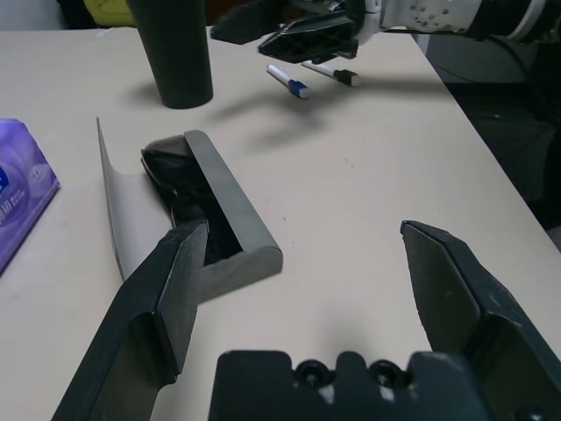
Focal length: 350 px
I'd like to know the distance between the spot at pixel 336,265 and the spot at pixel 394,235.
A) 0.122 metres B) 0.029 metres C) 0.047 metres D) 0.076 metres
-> C
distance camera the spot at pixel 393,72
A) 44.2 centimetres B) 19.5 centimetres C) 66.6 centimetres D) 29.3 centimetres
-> A
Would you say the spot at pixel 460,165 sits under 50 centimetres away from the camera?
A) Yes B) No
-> A
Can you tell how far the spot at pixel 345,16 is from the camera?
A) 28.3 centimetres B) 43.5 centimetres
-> A
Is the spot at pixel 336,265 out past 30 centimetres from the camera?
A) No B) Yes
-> A
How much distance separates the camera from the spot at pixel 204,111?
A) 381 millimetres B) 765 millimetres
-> A
